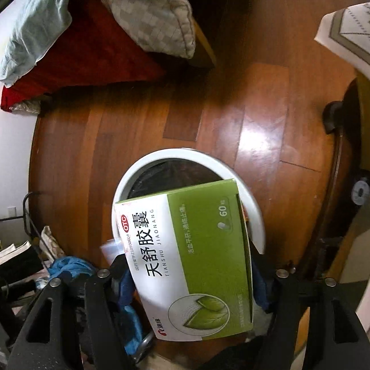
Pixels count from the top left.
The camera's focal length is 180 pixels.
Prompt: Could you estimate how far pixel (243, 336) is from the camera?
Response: It's about 436 mm away.

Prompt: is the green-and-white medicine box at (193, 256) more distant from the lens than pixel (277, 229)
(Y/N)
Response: N.

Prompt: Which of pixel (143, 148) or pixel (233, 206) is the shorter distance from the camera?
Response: Pixel (233, 206), I think.

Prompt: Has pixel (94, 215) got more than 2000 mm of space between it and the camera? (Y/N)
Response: N.

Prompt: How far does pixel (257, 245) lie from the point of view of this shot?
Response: Pixel (257, 245) sits about 180 mm away.

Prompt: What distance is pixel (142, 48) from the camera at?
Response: It's about 318 mm away.

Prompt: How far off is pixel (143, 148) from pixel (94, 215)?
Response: It's about 394 mm.

